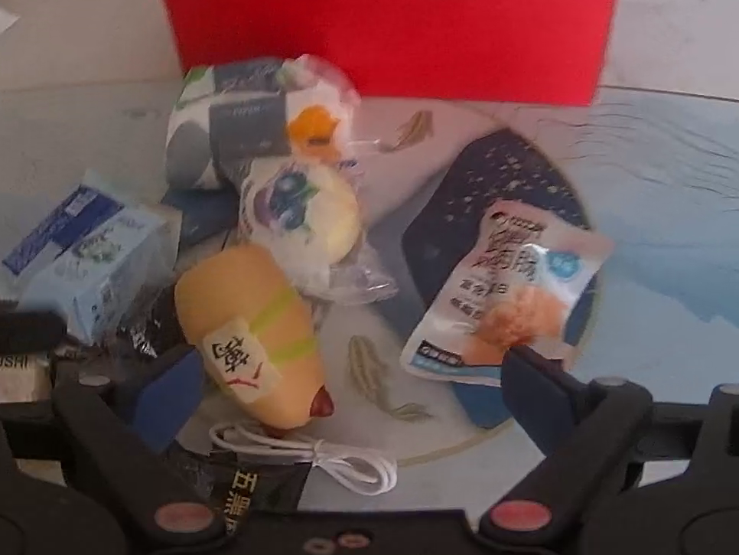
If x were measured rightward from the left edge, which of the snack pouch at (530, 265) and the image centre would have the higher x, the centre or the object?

the object

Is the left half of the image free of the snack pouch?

yes

